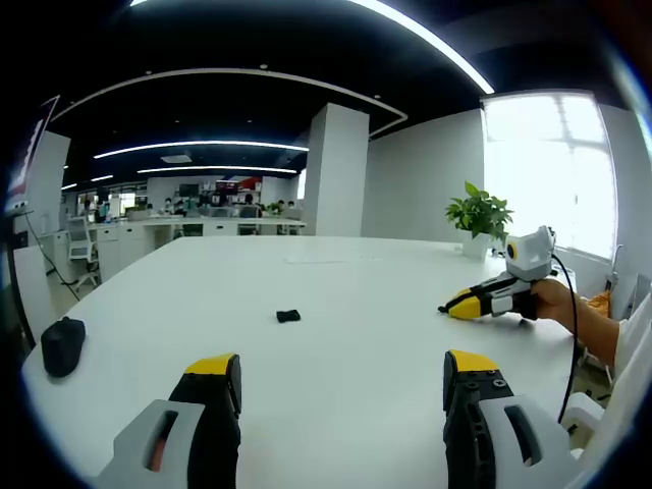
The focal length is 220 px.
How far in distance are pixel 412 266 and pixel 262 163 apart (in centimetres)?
578.2

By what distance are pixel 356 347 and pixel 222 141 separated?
17.708 ft

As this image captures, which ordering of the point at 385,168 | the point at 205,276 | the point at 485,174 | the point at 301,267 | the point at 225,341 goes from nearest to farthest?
1. the point at 225,341
2. the point at 205,276
3. the point at 301,267
4. the point at 485,174
5. the point at 385,168

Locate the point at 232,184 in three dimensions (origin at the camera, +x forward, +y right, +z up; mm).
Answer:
(5065, -2757, 1922)

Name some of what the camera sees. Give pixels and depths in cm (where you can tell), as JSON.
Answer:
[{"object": "potted plant", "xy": [481, 220], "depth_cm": 86.0}, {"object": "dark computer mouse", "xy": [62, 344]}]

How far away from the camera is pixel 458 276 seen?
0.537 m

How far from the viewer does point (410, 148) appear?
3073 millimetres

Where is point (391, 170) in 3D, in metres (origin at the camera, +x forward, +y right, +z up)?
(3.519, 0.982, 1.526)

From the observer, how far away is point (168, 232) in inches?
87.67

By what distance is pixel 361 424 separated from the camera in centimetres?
11.7

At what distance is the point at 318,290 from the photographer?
1.227 ft

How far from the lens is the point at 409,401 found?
0.137 meters

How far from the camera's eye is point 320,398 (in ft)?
0.463

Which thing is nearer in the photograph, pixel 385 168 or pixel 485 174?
pixel 485 174

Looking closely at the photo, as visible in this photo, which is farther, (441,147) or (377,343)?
(441,147)

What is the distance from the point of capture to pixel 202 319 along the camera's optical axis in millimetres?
228

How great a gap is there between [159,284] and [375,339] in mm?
381

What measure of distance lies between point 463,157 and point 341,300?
9.225 feet
